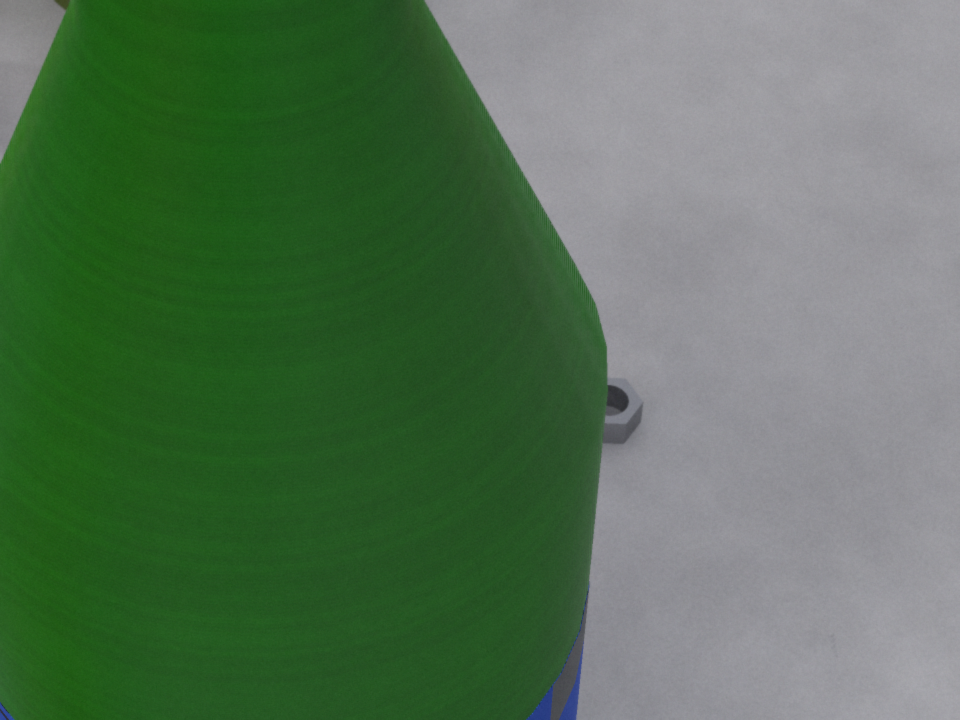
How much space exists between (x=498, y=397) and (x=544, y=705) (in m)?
0.054

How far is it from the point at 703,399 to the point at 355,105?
29.8cm

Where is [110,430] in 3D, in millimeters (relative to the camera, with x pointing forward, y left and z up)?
(230, 36, -7)

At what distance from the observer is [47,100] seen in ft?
0.745

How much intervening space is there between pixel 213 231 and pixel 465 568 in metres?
0.046

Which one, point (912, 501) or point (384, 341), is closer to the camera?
point (384, 341)

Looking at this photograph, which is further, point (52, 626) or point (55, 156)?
point (52, 626)

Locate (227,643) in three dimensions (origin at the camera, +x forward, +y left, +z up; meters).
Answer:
(0.238, 0.025, -0.029)

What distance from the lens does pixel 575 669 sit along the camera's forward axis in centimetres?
28.8

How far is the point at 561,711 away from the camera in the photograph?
28.7 centimetres

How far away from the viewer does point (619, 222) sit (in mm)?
544

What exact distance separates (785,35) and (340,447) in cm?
38.2

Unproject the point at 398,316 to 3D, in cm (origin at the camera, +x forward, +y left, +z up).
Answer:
(22.8, 0.8, 0.4)

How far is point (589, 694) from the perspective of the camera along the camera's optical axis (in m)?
0.456

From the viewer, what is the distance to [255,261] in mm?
220

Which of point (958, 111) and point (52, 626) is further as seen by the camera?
point (958, 111)

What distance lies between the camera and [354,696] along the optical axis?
24.7 cm

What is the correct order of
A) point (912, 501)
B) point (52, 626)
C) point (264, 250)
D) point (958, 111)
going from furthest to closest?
point (958, 111) > point (912, 501) > point (52, 626) > point (264, 250)

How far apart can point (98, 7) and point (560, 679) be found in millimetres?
106

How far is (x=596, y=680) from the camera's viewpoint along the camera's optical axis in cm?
45.9

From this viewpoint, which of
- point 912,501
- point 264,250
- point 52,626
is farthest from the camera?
point 912,501

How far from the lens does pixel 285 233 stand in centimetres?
21.9

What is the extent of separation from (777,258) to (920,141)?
0.055m
